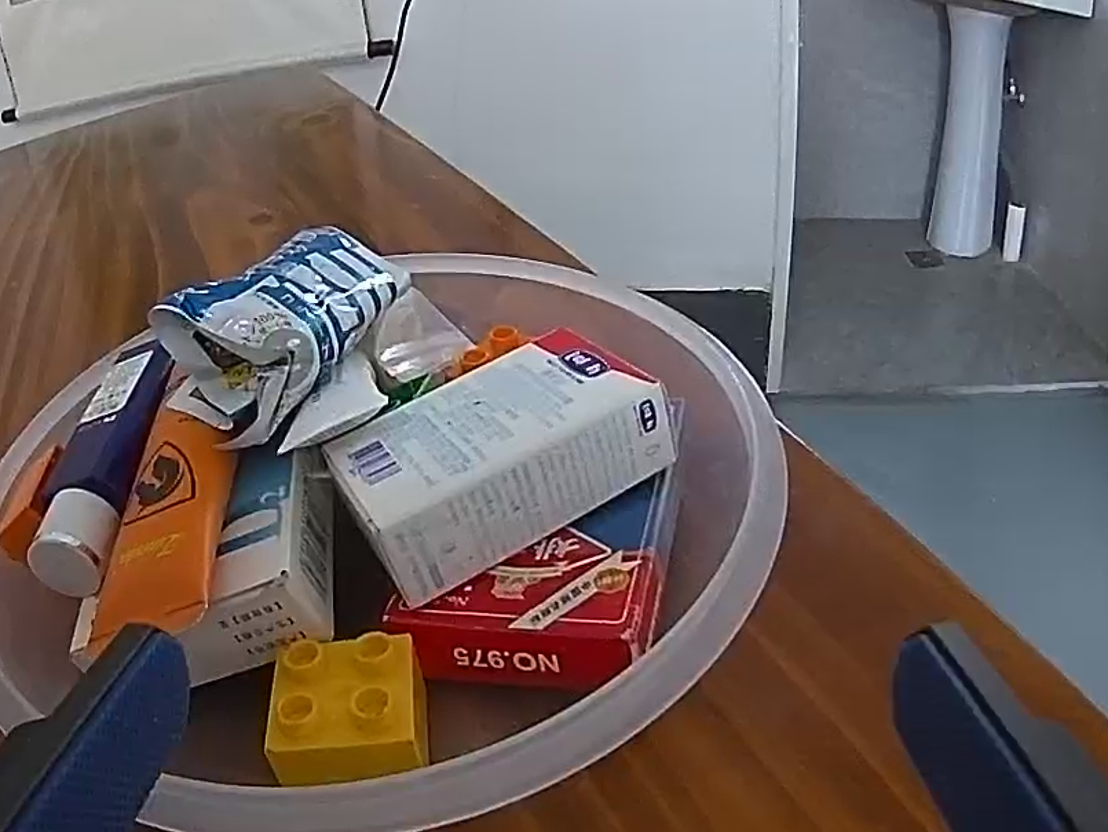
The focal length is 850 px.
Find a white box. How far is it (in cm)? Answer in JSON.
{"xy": [558, 424], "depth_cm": 19.2}
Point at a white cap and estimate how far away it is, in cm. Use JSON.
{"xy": [69, 555], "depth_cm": 18.1}
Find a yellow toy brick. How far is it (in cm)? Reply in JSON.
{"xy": [344, 718], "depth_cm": 16.1}
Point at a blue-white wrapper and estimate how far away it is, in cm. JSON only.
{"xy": [260, 338], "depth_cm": 19.9}
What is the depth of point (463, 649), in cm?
18.3
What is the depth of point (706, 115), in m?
1.295
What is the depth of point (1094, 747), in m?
0.155
